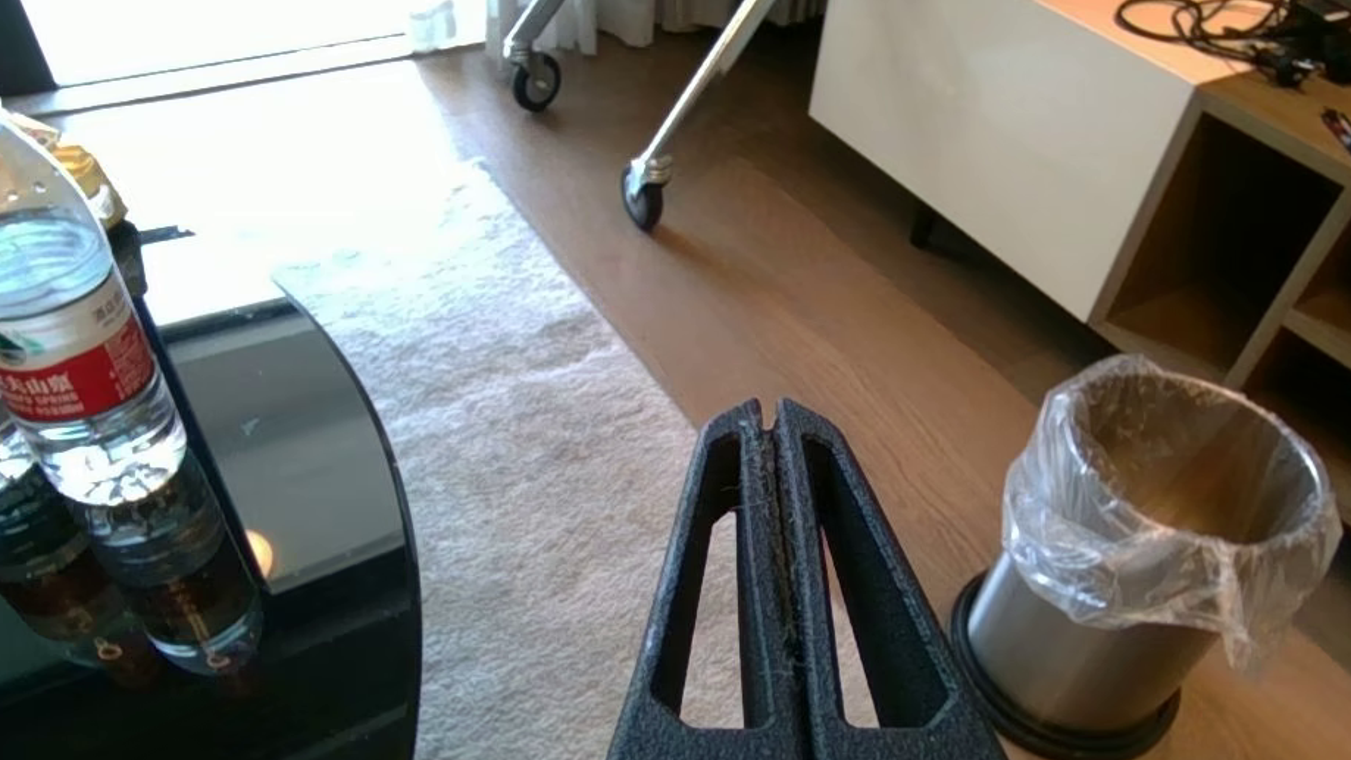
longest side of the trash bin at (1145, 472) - 14.4 inches
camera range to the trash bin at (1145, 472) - 34.4 inches
